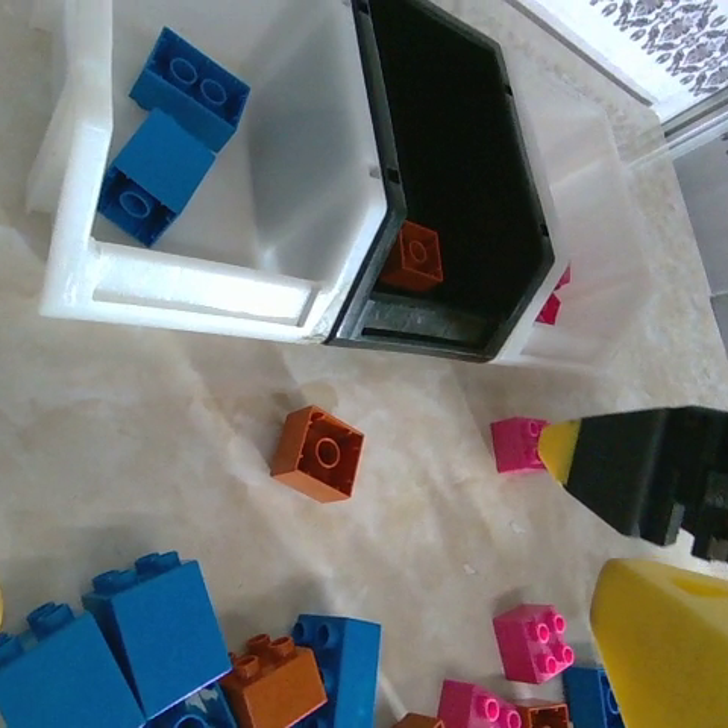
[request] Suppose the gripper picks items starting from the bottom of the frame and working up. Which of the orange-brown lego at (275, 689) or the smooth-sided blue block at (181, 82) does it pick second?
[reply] The smooth-sided blue block.
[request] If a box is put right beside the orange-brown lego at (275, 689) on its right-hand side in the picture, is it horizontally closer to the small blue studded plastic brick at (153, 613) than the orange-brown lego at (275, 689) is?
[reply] No.
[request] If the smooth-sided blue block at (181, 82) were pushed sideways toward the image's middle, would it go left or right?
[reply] Right.
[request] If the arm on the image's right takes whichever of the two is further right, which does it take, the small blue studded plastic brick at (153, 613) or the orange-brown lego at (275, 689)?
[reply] The orange-brown lego.
